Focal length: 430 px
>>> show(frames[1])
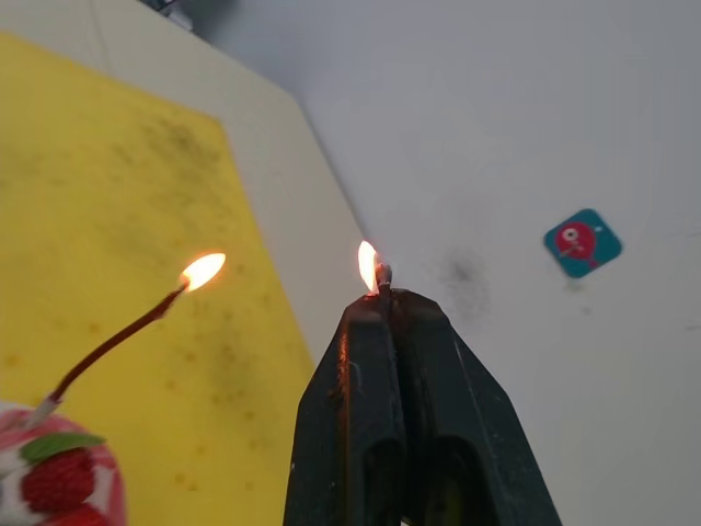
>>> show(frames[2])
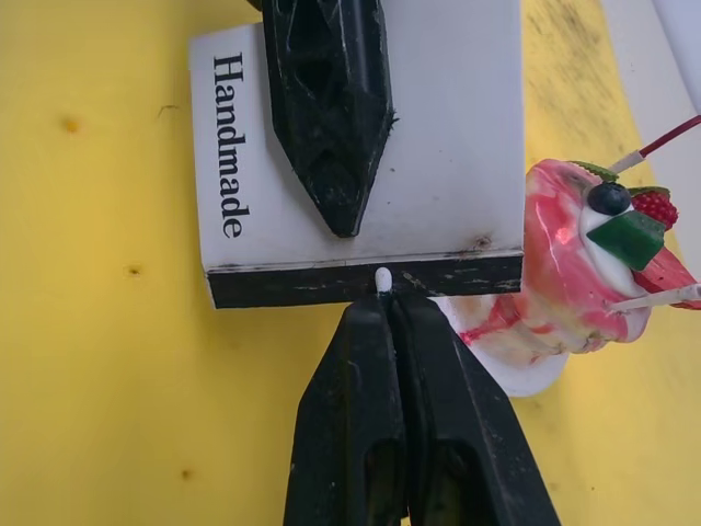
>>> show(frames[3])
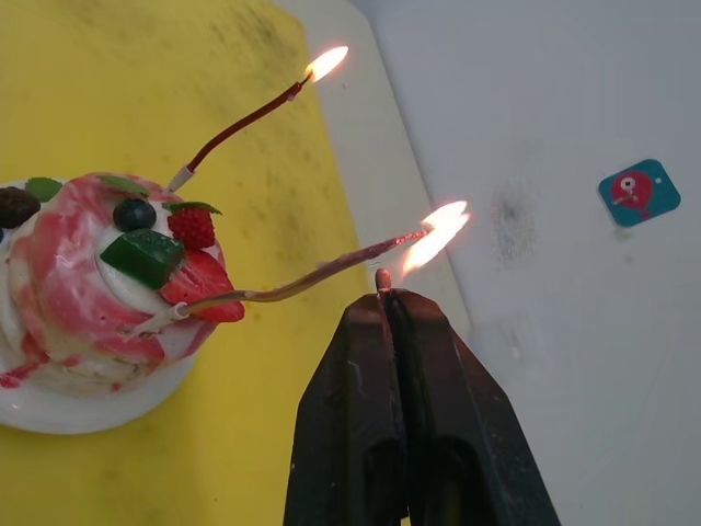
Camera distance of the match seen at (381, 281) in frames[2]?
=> Maybe 10.3 cm.
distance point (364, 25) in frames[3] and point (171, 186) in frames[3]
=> Just about 71.6 cm.
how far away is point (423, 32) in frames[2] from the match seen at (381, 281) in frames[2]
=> approx 5.7 cm
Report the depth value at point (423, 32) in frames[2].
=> Estimated at 9.5 cm.
